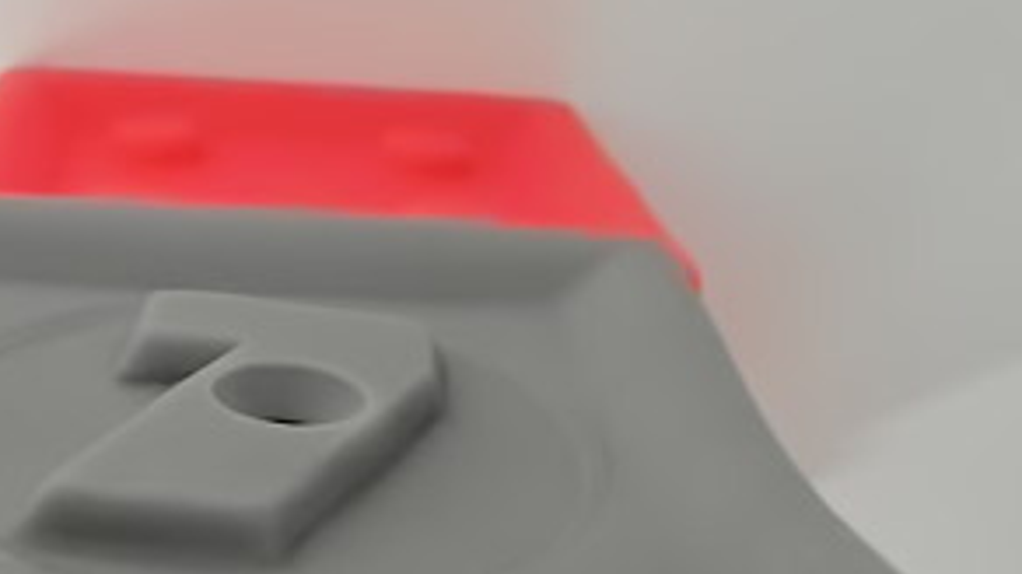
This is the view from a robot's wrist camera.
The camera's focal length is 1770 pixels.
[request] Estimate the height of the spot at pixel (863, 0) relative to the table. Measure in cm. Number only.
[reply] 0.0
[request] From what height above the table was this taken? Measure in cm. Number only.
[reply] 16.1
